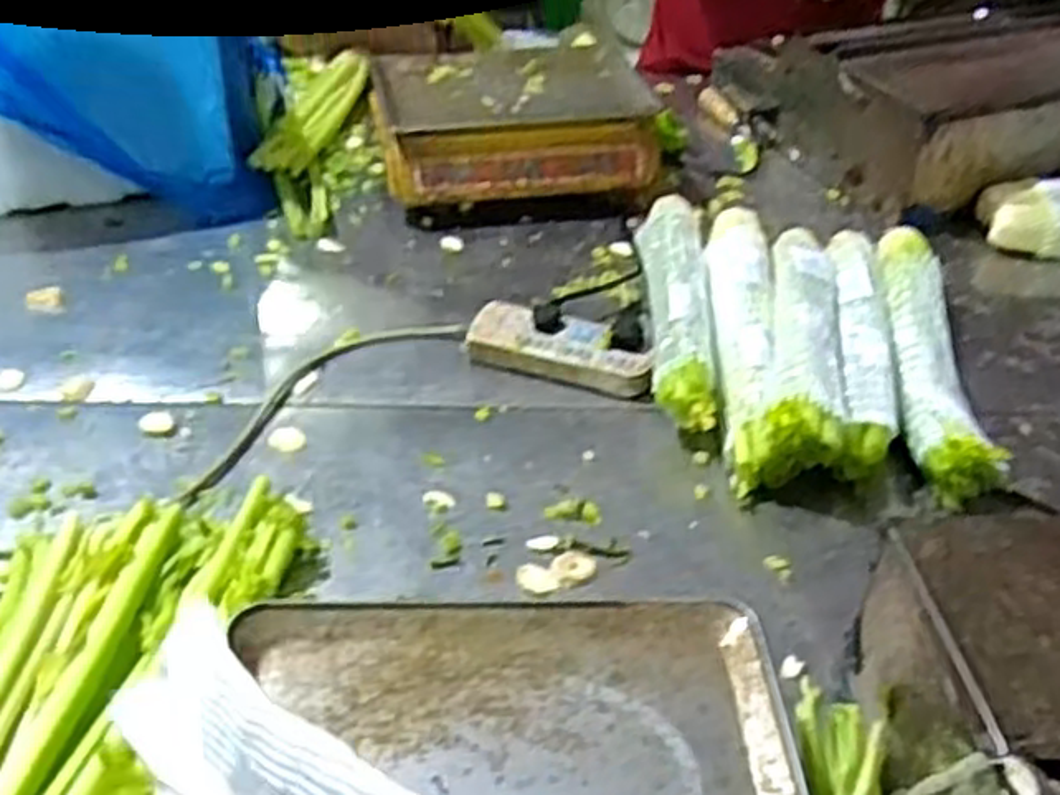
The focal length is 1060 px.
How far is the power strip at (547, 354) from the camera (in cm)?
104.4
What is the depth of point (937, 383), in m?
1.013
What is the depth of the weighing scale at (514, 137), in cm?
138.2
